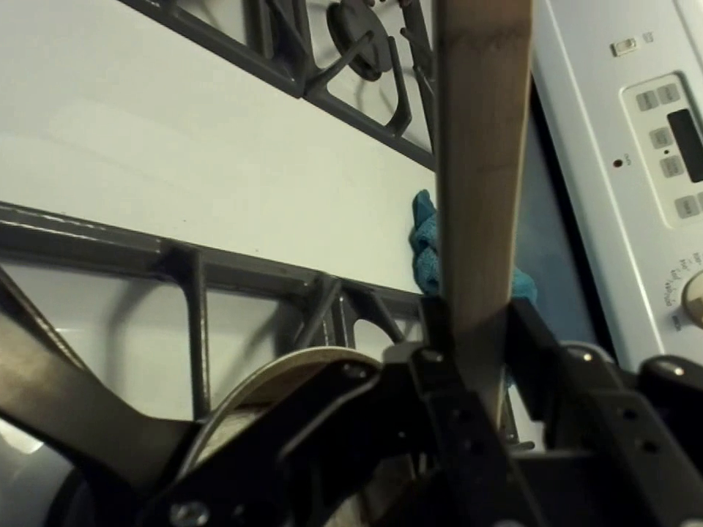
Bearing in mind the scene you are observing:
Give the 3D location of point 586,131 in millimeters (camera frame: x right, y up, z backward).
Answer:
(230, 129, -514)

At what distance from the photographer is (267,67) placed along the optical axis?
380 mm

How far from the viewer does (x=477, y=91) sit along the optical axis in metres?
0.120

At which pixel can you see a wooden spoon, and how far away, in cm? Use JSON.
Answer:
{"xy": [482, 184], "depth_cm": 13.3}

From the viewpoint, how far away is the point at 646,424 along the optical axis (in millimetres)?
92

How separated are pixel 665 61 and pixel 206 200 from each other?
448 millimetres

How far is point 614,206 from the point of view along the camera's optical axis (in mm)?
485

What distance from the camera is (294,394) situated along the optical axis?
11.2 centimetres

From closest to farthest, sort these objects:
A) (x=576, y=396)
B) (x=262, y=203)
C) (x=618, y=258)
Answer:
1. (x=576, y=396)
2. (x=262, y=203)
3. (x=618, y=258)

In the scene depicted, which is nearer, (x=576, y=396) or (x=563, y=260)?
(x=576, y=396)

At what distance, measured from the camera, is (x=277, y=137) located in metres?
0.375

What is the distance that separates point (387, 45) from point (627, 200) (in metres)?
0.279

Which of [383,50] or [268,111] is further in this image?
[383,50]

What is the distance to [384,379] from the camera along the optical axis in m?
0.124

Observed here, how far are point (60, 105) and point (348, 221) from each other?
20.3cm

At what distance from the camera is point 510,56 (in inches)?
4.56

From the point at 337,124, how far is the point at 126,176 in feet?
0.670

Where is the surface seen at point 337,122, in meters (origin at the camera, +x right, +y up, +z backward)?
(-0.011, 0.115, -0.440)
